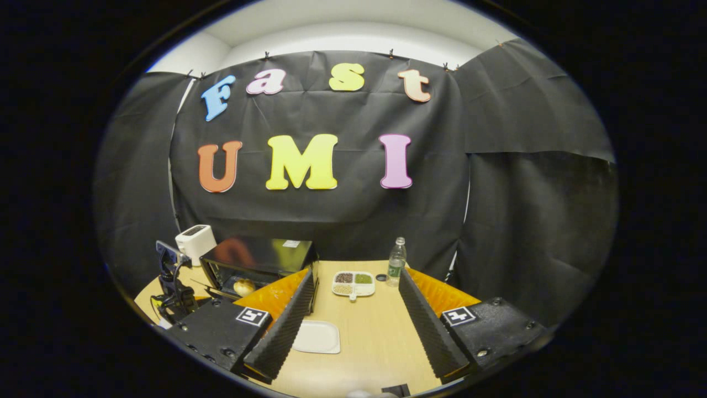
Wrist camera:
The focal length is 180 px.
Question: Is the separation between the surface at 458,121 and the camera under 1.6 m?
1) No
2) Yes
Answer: 2

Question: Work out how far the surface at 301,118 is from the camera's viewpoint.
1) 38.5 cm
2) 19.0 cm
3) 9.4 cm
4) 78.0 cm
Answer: 4

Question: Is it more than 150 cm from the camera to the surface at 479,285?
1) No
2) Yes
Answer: 1

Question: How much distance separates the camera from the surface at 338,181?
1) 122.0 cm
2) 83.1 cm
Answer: 2

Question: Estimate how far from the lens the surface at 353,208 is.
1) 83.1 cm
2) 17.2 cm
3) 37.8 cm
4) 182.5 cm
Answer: 1

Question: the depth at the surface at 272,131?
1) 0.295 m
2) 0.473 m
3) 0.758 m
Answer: 3

